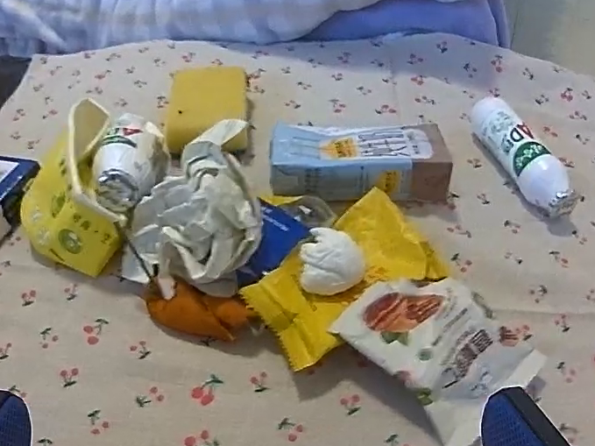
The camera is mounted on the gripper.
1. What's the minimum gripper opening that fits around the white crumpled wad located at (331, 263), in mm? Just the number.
36
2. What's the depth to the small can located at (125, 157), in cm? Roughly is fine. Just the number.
32
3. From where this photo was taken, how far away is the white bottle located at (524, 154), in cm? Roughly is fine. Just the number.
35
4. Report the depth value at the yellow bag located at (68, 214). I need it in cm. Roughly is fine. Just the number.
30
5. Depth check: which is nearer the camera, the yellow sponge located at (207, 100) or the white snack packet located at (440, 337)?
white snack packet
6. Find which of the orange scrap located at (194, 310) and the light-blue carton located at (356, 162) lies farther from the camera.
light-blue carton
